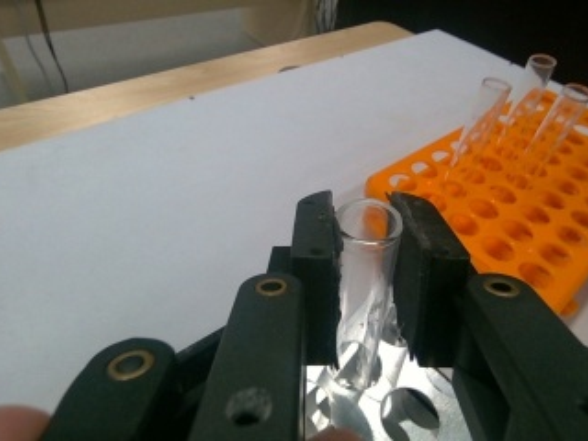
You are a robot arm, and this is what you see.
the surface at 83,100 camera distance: 0.412 metres.
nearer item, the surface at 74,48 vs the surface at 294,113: The surface at 294,113.
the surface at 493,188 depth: 0.245 metres.
